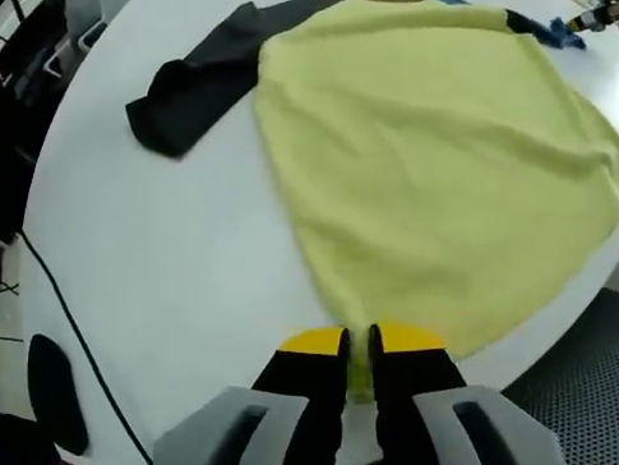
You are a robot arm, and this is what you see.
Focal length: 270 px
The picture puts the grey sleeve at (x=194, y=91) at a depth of 18 centimeters.
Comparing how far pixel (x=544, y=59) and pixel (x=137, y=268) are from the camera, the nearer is pixel (x=137, y=268).
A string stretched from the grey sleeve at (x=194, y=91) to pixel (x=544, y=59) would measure 38 centimeters.
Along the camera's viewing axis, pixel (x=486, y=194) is 14 centimeters out.
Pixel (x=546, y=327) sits 11 centimeters from the camera.
